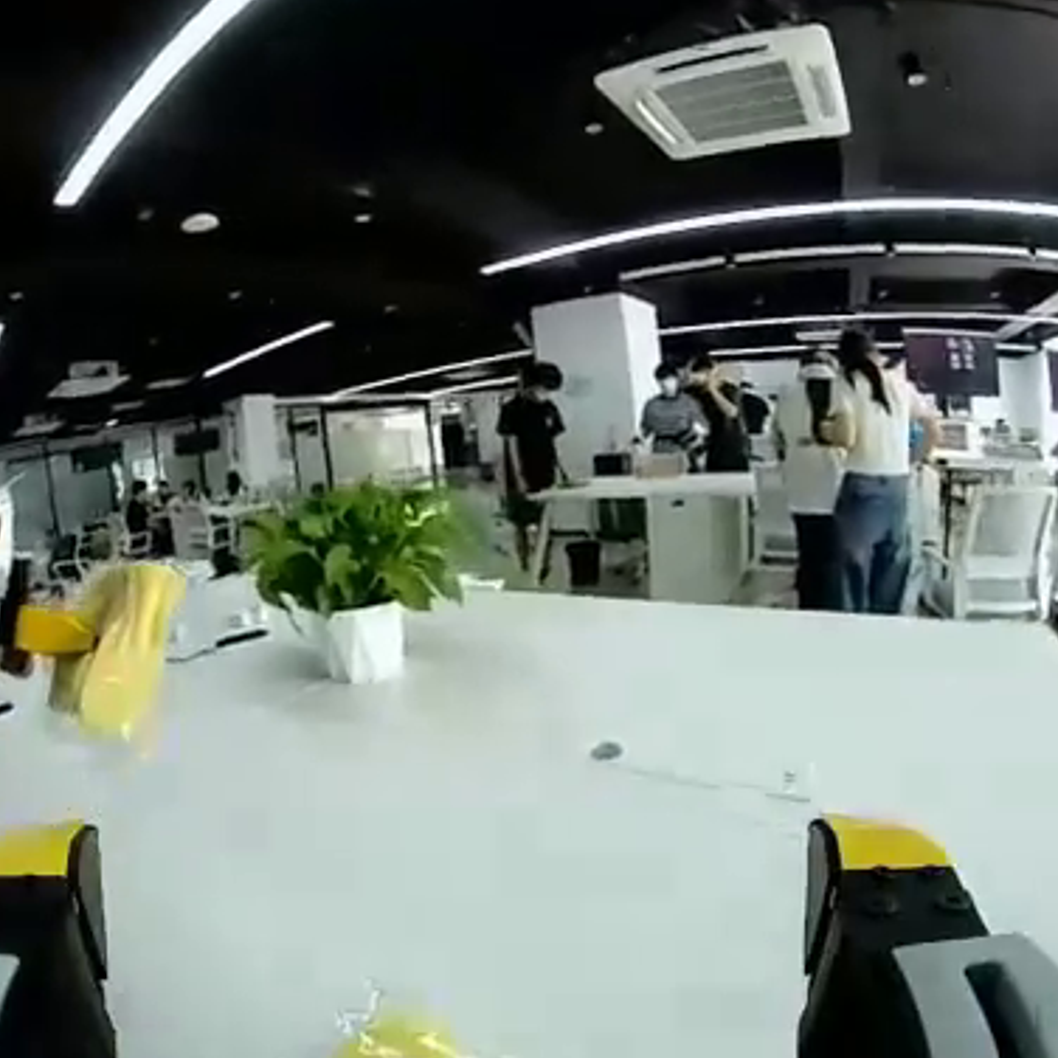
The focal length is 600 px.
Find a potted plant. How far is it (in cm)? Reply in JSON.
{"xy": [347, 555], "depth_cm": 82.2}
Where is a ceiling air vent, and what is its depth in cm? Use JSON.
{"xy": [721, 105], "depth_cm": 159.0}
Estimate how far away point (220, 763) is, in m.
0.696
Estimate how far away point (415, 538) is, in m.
0.904
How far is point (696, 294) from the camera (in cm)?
523.9
